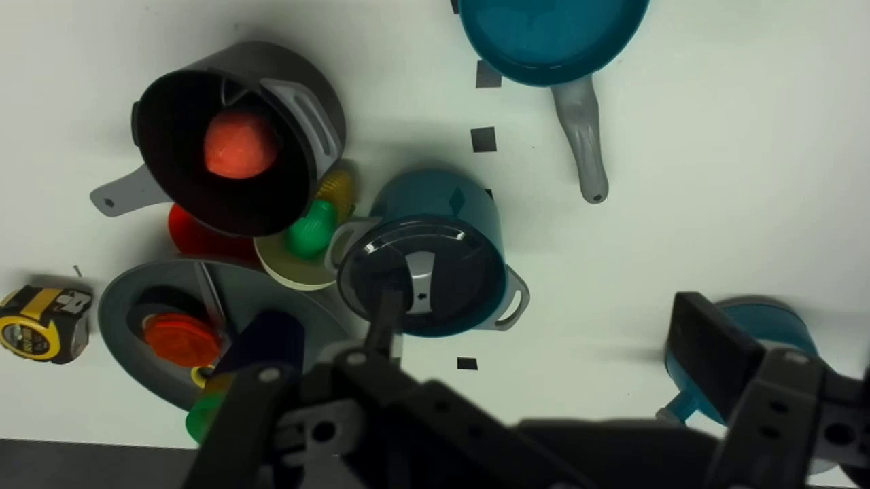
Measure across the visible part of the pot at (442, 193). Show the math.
Real size ≈ 12.0 cm
Opposite edges: (342, 296), (500, 234)
Apparent size = √((500 − 342)² + (296 − 234)²) = 170 px
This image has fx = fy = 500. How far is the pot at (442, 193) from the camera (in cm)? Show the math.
Depth = focal length × real size ÷ apparent size = 500 × 12.0 ÷ 170 = 35.3 cm
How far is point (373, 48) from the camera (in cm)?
34.2
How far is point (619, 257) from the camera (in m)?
0.431
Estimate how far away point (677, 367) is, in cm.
45.7
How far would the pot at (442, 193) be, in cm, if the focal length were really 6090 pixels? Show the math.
Depth = focal length × real size ÷ apparent size = 6090 × 12.0 ÷ 170 = 429.9 cm
